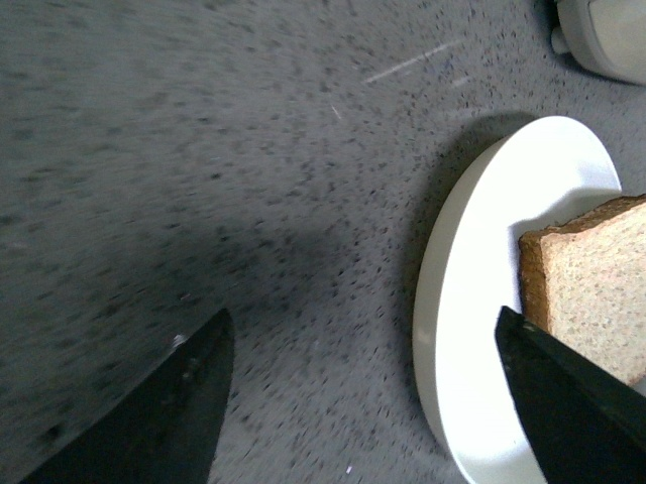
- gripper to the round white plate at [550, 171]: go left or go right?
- Right, as far as I can tell.
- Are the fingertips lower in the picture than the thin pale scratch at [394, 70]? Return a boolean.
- True.
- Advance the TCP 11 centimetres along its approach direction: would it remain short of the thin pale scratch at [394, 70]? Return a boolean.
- false
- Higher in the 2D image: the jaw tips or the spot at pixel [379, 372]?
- In the 2D image, the jaw tips appear higher than the spot at pixel [379, 372].
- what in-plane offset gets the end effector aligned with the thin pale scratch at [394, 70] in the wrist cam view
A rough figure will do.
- Just 2 centimetres to the right and 5 centimetres up.
